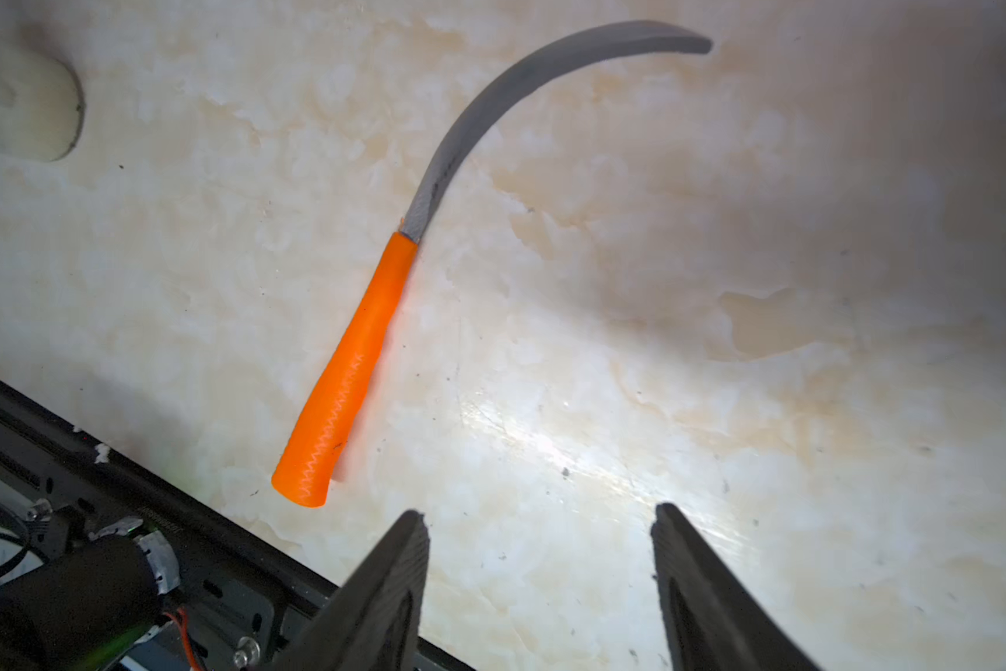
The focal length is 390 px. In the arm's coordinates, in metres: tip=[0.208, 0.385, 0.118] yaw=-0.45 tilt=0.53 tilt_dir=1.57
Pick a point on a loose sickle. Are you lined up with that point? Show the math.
Loose sickle: at (351, 364)
Going straight down, the gripper lands at: (594, 419)
Offset right in the picture ≈ -0.127 m
Offset up in the picture ≈ 0.023 m
Picture right, in the arm's axes = (cos(yaw), sin(yaw)) = (cos(-0.45), sin(-0.45)) = (0.900, -0.435)
Picture up, in the arm's axes = (-sin(yaw), cos(yaw)) = (0.435, 0.900)
Move = offset right · picture right + offset up · picture up = -0.127 · (0.900, -0.435) + 0.023 · (0.435, 0.900) = (-0.104, 0.076) m
New position = tip + move = (0.208, 0.385) + (-0.104, 0.076) = (0.104, 0.461) m
Length of the move = √((-0.104)² + 0.076²) = 0.129 m
Lined up (within 0.02 m)? 0.129 ≥ 0.02, so no
